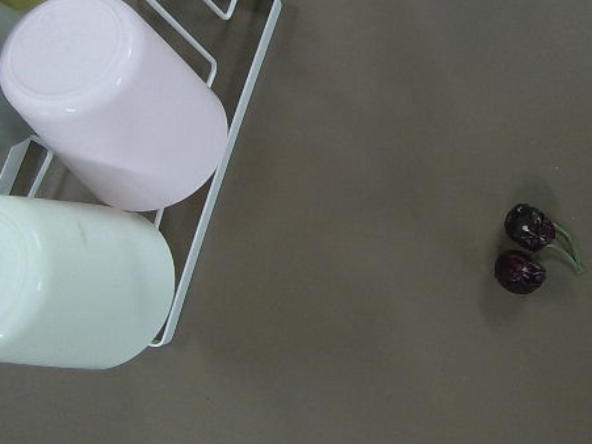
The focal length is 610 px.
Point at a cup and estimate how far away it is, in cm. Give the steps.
Pixel: (131, 120)
Edge pixels: (29, 14), (197, 188)
Size in the image = sqrt((197 - 29)^2 + (188 - 14)^2) = 242 px
Physical size ≈ 9.9 cm
Distance from the camera = focal length * physical size / size in the image = 610 * 9.9 / 242 = 25.0 cm
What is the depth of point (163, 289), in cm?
27.4
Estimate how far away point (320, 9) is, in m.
0.39
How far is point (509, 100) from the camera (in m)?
0.38
